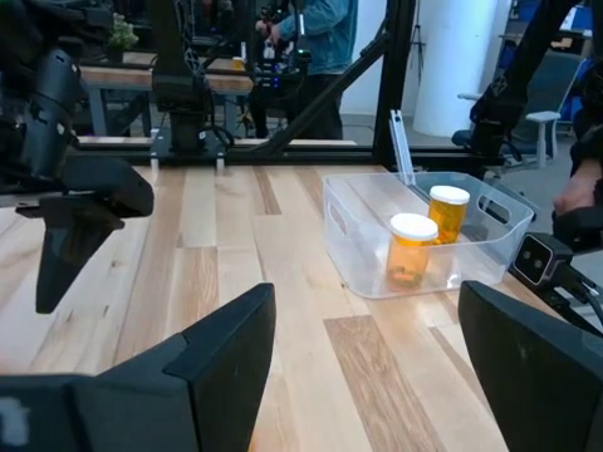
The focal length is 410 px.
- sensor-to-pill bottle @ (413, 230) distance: 15 in
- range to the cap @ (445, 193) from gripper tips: 14 in
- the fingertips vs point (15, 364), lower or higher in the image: higher
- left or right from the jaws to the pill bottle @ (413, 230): right
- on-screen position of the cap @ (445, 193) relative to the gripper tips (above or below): above
